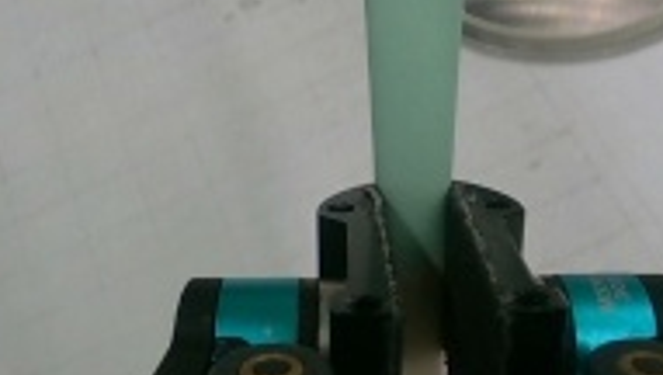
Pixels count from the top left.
<question>Tell me which of the spatula near <407, 15> and the spot at pixel <26, 359> is more distant from the lens. Answer in a sentence.</question>
<answer>The spot at pixel <26, 359> sits farther back.</answer>
<question>What is the distance between the camera and the spot at pixel <640, 32>? Tell me briefly.</question>
<answer>Looks like 26.2 cm.</answer>
<question>Where along the depth axis is the spot at pixel <119, 296>, counting from the camera? Tell me briefly.</question>
<answer>Depth: 25.7 cm.</answer>
<question>Can you see whether the spot at pixel <366, 362> or the spot at pixel <39, 1> is farther from the camera? Answer in a sentence.</question>
<answer>The spot at pixel <39, 1> is more distant.</answer>
<question>Estimate the camera's range to the spot at pixel <550, 12>. Answer in a sentence.</question>
<answer>Its depth is about 27.1 cm.</answer>
<question>How far back from the lens is the spot at pixel <265, 307>? Tell me briefly.</question>
<answer>Maybe 7.7 cm.</answer>
<question>Judging from the image, how far is the spot at pixel <265, 307> from the spatula near <407, 15>? Tell me briefly.</question>
<answer>Just about 3.5 cm.</answer>
